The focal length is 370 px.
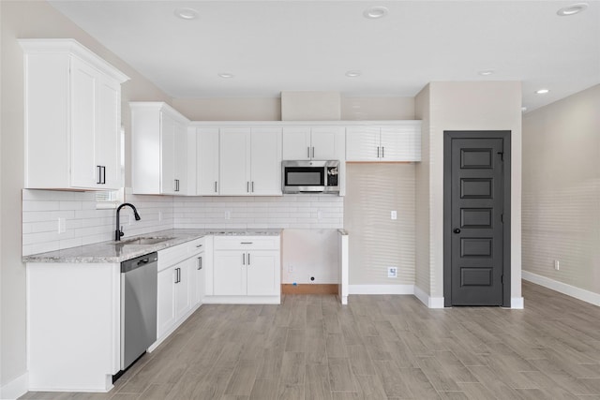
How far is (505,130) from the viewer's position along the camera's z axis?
4.58 m

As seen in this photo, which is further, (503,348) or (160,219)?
(160,219)

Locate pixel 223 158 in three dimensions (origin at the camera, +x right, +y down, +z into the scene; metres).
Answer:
(-1.05, -0.57, 5.03)

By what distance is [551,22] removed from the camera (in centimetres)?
311

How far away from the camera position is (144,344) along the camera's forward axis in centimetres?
300

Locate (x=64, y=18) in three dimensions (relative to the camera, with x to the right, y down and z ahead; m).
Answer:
(-1.93, -1.49, 2.98)

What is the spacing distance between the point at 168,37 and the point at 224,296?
10.1 feet

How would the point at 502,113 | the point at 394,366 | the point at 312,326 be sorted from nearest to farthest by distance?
the point at 394,366, the point at 312,326, the point at 502,113

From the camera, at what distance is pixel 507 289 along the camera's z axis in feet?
15.0

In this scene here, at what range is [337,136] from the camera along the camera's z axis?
498cm

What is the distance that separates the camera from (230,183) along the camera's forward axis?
502 centimetres

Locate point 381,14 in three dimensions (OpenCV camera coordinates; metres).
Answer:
(0.66, -1.50, 2.96)

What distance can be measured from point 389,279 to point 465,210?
4.75 ft

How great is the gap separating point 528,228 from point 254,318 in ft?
15.6

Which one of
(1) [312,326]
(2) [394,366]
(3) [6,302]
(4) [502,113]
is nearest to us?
(3) [6,302]

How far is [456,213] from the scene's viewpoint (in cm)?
461

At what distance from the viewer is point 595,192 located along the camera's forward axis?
474 centimetres

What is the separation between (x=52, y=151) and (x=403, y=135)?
4.01 meters

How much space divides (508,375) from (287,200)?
11.0 ft

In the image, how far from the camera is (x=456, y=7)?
113 inches

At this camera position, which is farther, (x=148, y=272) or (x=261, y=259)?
(x=261, y=259)

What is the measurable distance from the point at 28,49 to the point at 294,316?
3.45m

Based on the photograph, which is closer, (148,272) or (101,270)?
(101,270)
